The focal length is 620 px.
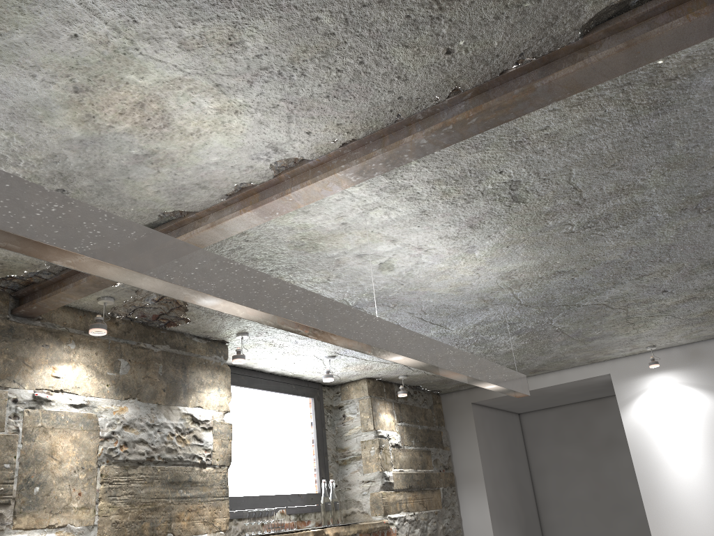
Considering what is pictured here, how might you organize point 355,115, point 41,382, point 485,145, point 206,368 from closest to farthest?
point 355,115, point 485,145, point 41,382, point 206,368

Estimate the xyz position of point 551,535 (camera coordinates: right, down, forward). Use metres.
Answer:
(2.03, 2.79, 6.46)

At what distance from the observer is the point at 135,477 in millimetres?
2903

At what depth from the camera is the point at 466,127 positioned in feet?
5.51

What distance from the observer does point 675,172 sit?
2233mm

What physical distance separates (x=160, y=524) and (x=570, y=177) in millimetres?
2411

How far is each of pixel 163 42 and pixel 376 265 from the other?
156cm

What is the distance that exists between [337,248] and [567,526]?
5.24m

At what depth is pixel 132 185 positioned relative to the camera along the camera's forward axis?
76.8 inches

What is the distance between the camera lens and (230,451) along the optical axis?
3.45 metres

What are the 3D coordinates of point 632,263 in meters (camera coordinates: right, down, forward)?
(1.38, -0.02, 3.10)

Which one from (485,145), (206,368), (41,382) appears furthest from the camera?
(206,368)

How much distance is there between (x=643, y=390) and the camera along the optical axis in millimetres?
5115

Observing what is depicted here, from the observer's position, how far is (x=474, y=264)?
289 cm

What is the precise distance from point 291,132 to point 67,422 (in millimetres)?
1769

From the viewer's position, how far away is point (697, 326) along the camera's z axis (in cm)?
449

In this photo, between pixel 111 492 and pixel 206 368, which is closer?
pixel 111 492

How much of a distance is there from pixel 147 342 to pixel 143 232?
2.01m

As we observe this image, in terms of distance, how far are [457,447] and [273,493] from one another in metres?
2.22

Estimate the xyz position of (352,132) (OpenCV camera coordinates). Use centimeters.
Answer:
(-1, -39, 181)

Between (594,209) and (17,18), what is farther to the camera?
(594,209)

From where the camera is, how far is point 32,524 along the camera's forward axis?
8.04 feet

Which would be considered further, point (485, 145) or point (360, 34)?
point (485, 145)
